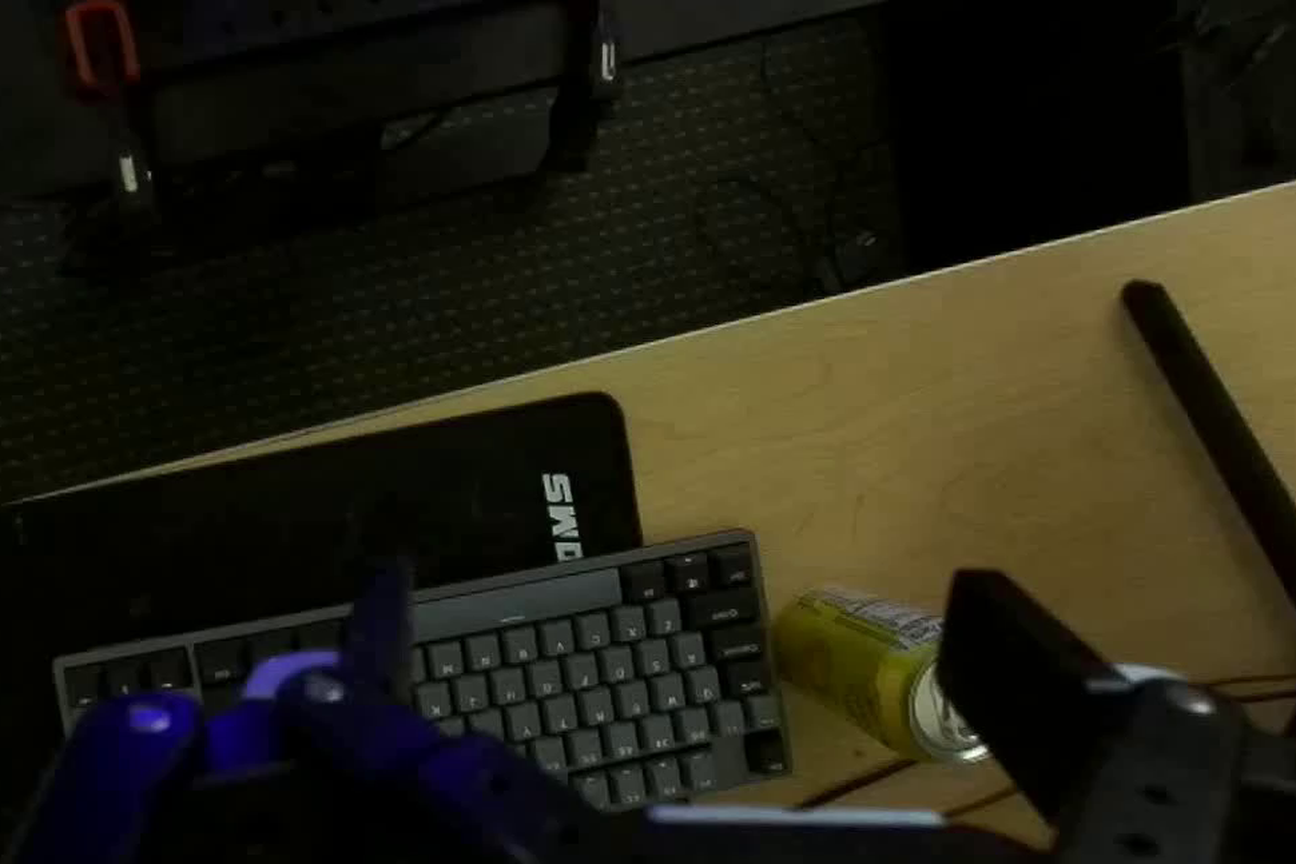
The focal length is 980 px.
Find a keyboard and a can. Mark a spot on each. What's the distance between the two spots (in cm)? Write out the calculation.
Keyboard: pixel (589, 659), depth ≈ 50.5 cm
Can: pixel (857, 642), depth ≈ 47.2 cm
Gap across the image ≈ 12.6 cm
Depth gap = 50.5 − 47.2 = 3.3 cm
Straight-line distance = √(gap across the image² + depth gap²) = √(12.6² + 3.3²) = 13.0 cm
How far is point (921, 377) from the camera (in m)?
0.550
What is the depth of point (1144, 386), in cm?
56.6
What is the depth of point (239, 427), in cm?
129.8
